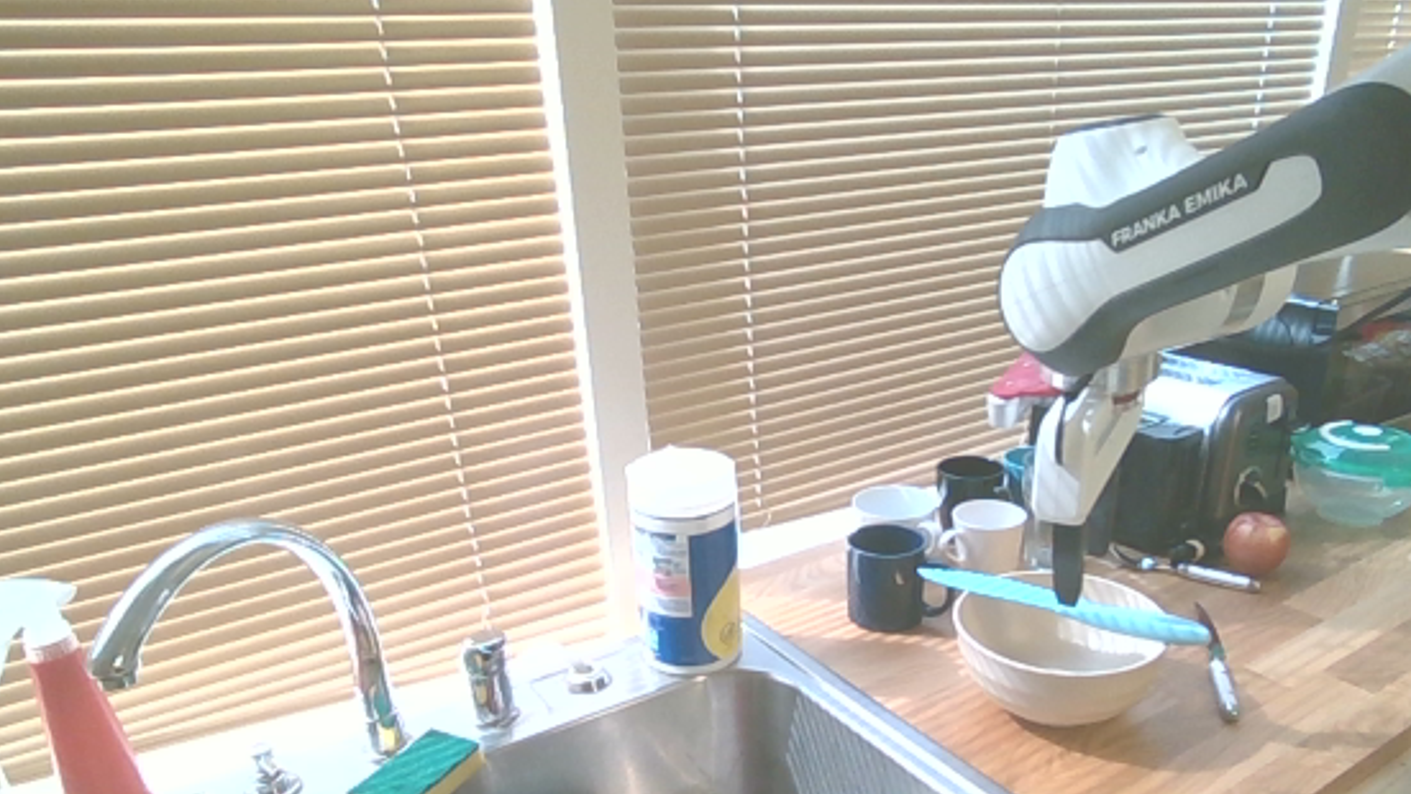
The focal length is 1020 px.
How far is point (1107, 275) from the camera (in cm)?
54.5
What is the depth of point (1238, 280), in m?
0.493
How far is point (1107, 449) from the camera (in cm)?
74.5
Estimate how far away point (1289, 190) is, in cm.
44.9
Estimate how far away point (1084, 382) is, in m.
0.704
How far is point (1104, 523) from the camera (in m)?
0.844
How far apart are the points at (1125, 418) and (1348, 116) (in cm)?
37.5
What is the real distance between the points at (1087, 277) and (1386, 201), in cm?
15.5
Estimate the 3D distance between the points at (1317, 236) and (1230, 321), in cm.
16.6
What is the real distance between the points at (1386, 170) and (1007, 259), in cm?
21.8
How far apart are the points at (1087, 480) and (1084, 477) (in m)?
0.011
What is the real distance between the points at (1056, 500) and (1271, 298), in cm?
18.1
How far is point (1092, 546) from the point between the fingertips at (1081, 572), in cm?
4.0
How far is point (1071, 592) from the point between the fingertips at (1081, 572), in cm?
5.0
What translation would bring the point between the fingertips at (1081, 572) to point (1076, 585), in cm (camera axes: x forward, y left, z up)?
-5.0, 2.2, -0.8
